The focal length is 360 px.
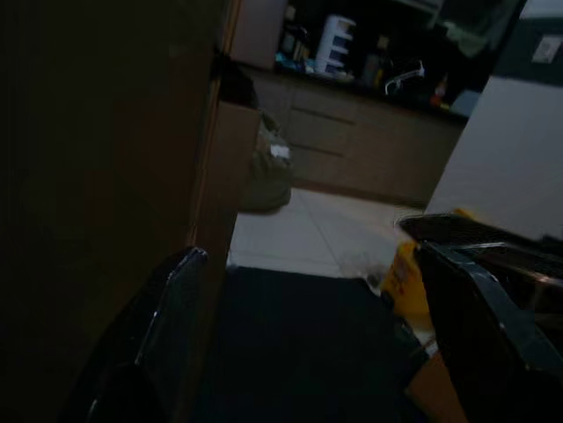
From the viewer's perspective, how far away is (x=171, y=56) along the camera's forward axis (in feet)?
1.125

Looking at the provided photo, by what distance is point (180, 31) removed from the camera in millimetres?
334

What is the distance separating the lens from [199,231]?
1.426 feet

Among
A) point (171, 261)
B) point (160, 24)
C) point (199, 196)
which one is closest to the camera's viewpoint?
point (171, 261)

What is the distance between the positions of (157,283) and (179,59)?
0.316 m

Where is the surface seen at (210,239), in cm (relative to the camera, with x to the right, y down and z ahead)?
(-9.3, 4.2, 44.2)

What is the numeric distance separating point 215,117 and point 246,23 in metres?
0.096

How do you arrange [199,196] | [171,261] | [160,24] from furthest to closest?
[199,196], [160,24], [171,261]

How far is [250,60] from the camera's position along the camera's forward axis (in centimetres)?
36.4

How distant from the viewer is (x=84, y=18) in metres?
0.322

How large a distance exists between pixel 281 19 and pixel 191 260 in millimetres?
333

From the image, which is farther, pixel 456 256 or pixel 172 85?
pixel 172 85

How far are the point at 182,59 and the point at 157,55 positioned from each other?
0.078 ft

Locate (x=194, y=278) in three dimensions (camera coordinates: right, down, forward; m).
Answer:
(-0.025, 0.020, 0.098)

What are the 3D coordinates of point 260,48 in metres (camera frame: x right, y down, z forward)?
(-0.025, -0.159, 0.362)

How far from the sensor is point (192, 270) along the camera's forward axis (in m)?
0.093

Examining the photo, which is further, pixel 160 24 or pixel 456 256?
pixel 160 24

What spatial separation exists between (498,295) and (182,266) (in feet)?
0.236

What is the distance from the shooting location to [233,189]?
16.32 inches

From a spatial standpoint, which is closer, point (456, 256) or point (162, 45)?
point (456, 256)

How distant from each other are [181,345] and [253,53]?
0.334 meters

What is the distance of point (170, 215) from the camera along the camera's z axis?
0.419 m

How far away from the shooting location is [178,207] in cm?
41.6
